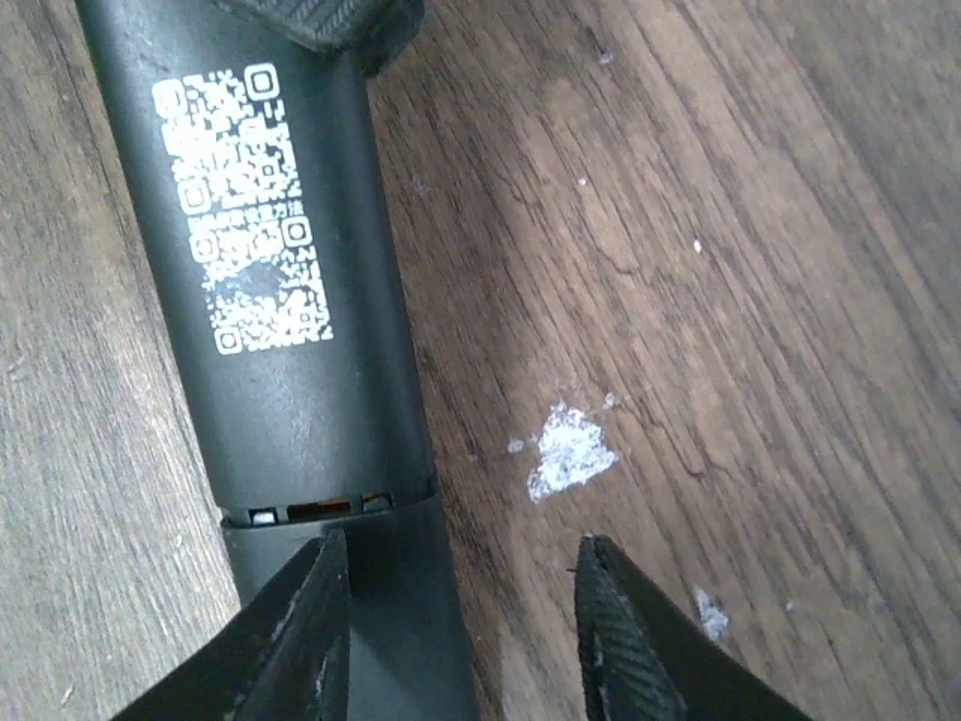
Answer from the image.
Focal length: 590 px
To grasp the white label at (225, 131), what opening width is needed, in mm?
17 mm
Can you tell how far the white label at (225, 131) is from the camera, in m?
0.083 m
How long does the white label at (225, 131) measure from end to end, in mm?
40 mm
